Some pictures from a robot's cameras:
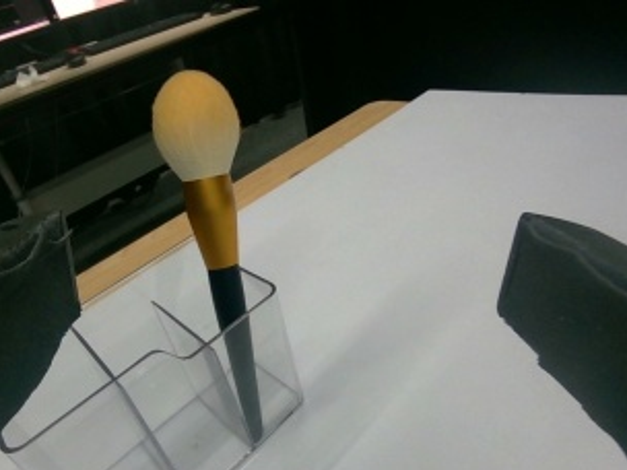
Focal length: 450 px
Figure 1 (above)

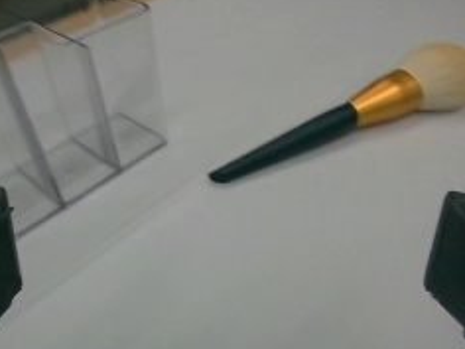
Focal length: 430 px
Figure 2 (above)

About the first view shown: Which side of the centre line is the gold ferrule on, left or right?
left
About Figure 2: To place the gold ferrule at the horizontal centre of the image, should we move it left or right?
left
